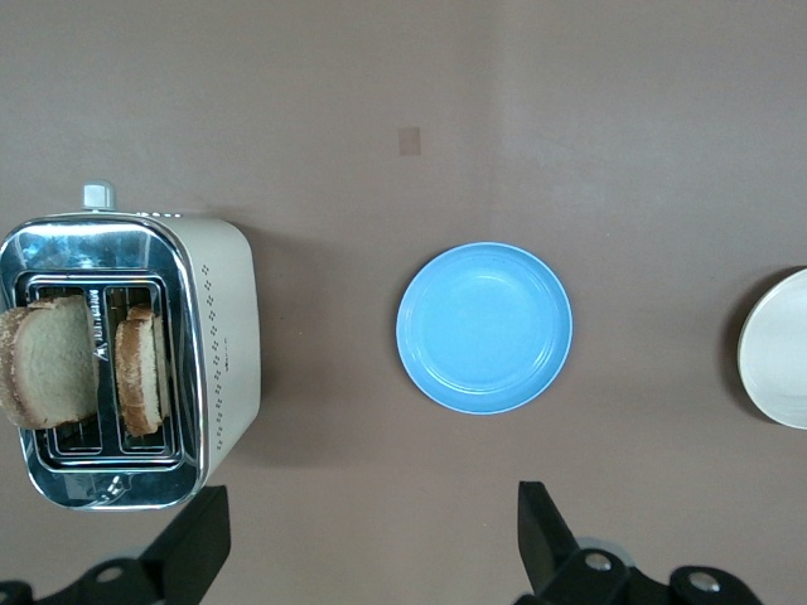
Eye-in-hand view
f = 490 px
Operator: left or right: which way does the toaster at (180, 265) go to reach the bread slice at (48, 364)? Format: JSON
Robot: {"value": "left"}
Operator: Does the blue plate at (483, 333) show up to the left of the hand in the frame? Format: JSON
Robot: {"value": false}
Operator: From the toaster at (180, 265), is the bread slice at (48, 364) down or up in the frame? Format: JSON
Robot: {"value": "down"}
